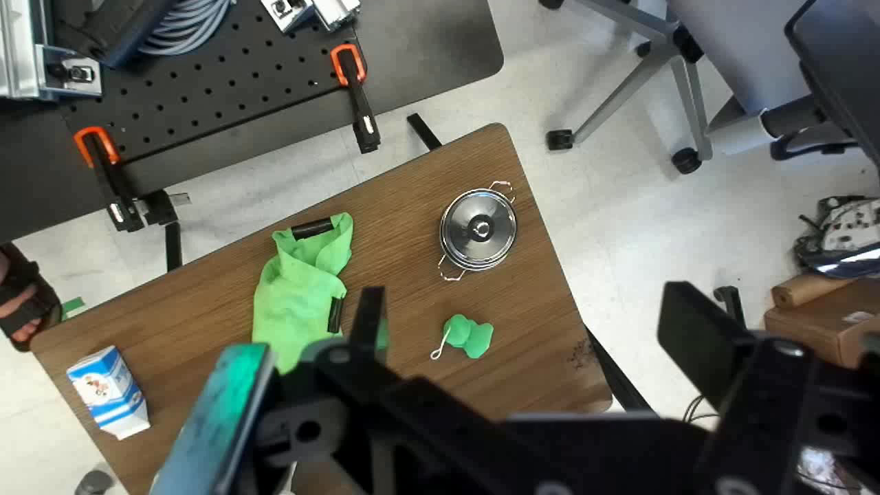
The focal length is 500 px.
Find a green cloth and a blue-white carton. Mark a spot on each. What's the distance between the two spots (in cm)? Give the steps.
Green cloth: pixel (304, 284), depth ≈ 58.6 cm
Blue-white carton: pixel (105, 392), depth ≈ 57.8 cm
Gap in the image plane ≈ 25.7 cm
Depth gap = 58.6 - 57.8 = 0.8 cm
Total distance = √(gap in the image plane² + depth gap²) = √(25.7² + 0.8²) = 25.7 cm
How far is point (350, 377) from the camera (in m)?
0.107
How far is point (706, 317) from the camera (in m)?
0.138
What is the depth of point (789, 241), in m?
1.525
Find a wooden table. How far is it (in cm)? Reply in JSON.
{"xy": [414, 194], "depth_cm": 64.2}
